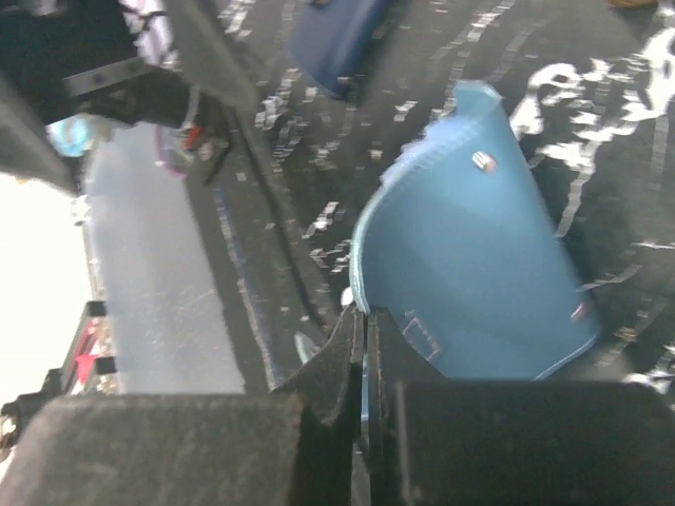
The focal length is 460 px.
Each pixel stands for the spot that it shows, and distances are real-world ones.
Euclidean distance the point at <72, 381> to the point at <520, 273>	95.3 cm
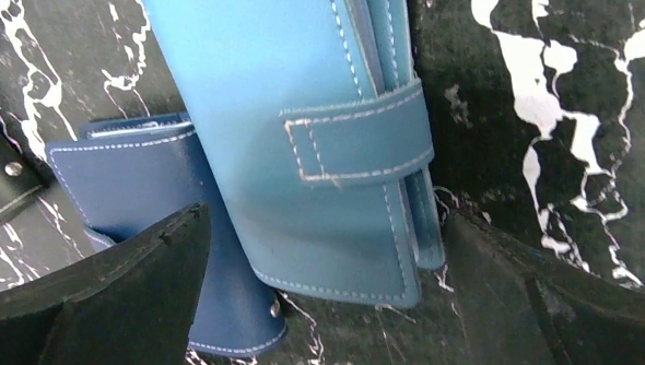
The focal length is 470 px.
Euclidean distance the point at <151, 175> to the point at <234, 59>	7.1 cm
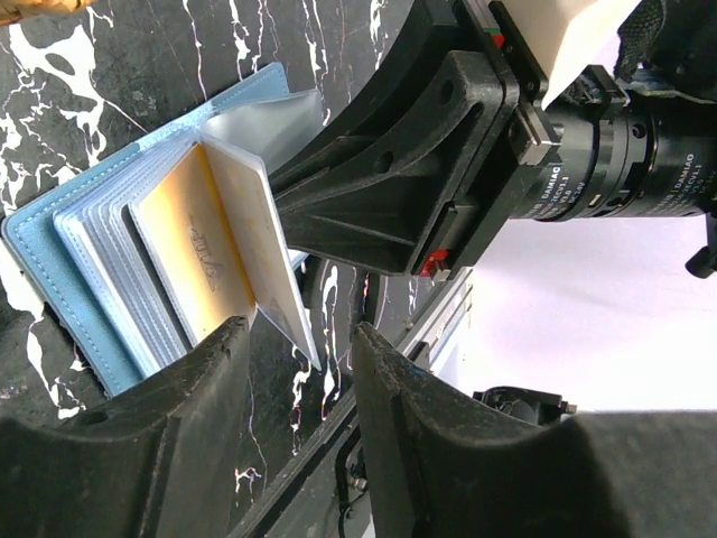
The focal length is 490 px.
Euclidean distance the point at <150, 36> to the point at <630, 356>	65.8 cm
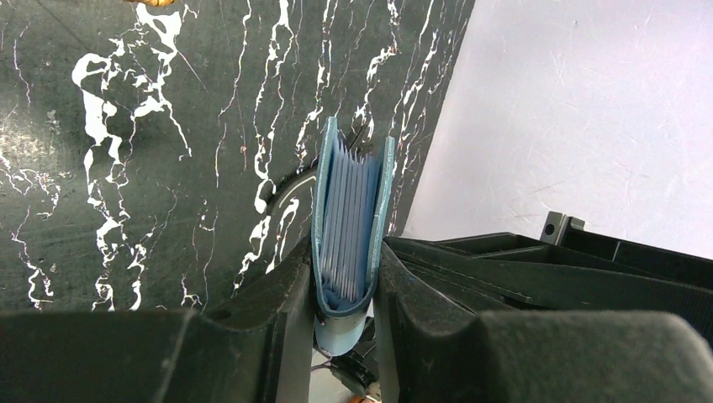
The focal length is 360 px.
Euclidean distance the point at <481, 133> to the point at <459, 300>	52.7 cm
